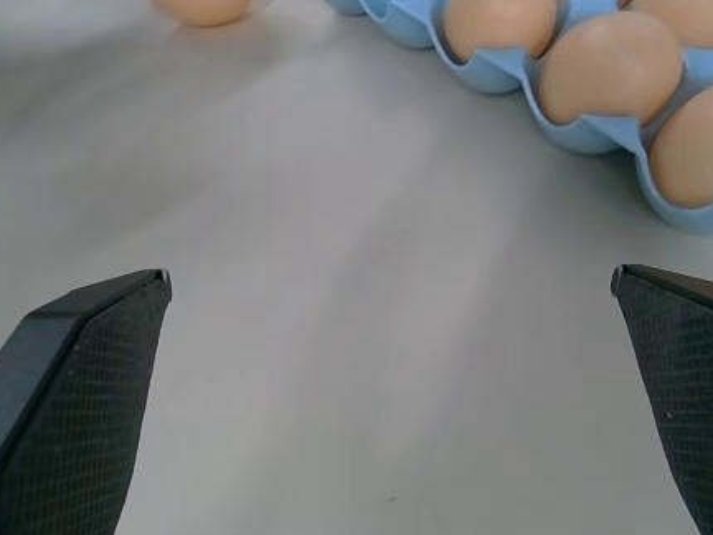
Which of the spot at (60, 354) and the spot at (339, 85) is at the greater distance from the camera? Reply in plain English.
The spot at (339, 85), by depth.
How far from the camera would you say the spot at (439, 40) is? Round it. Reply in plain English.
I'd say 24 centimeters.
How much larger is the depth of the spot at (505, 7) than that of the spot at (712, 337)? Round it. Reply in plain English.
Close to 14 centimeters.
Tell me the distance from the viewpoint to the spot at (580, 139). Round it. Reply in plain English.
It's about 21 centimeters away.
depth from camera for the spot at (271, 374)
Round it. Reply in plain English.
It's roughly 19 centimeters from the lens.
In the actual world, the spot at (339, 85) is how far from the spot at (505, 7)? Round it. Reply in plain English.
Around 8 centimeters, point to point.
